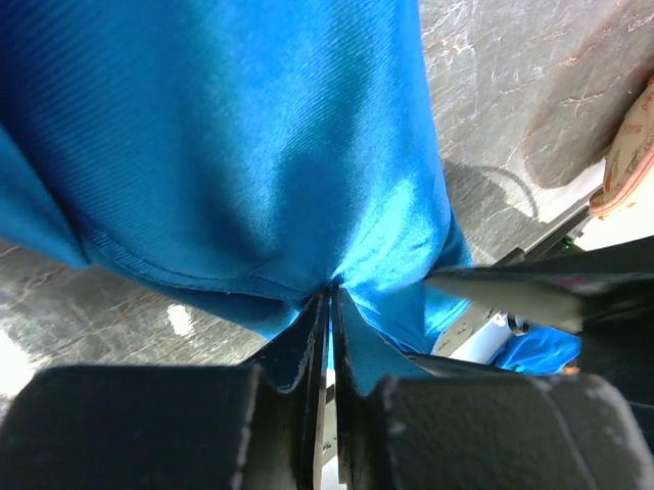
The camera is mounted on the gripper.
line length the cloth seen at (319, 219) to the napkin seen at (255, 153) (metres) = 0.032
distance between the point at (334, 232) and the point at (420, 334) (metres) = 0.090
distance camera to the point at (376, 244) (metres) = 0.148
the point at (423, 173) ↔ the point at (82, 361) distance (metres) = 0.116
